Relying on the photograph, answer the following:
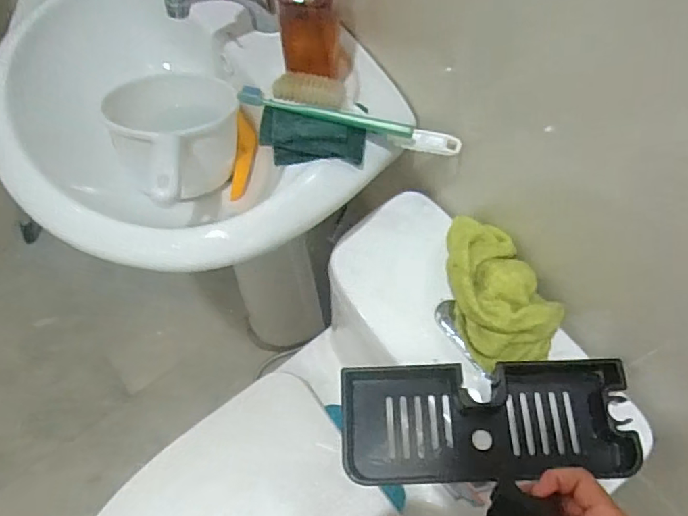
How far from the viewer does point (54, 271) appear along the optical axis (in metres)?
1.410

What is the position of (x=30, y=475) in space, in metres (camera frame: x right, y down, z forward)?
(-0.704, 0.489, 1.206)

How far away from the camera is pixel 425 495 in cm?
79.4

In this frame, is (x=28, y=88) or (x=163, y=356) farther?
(x=163, y=356)

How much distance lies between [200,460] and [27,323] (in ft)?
2.676

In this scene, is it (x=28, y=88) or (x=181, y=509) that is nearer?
(x=28, y=88)

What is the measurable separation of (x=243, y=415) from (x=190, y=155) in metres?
0.418

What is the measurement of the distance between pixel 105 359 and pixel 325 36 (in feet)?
3.645

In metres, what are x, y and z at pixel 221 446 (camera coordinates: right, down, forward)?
(-0.182, 0.279, 0.796)

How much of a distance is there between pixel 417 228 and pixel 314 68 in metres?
0.228

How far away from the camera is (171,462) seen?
79.3cm

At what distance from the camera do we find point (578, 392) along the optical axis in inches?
22.51

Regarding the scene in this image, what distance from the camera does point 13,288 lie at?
4.560 feet

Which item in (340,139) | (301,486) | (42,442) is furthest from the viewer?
(42,442)

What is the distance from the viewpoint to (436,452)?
556 millimetres

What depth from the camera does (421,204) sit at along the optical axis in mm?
694

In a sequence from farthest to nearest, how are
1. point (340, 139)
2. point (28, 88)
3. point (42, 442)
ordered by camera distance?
1. point (42, 442)
2. point (28, 88)
3. point (340, 139)

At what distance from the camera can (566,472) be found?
15.64 inches

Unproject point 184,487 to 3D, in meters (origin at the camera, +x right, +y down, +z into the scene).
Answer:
(-0.230, 0.331, 0.777)

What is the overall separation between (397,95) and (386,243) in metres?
0.173

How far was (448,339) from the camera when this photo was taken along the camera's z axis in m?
0.611

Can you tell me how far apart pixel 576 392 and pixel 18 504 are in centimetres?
119.6

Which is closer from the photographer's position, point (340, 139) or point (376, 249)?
point (340, 139)
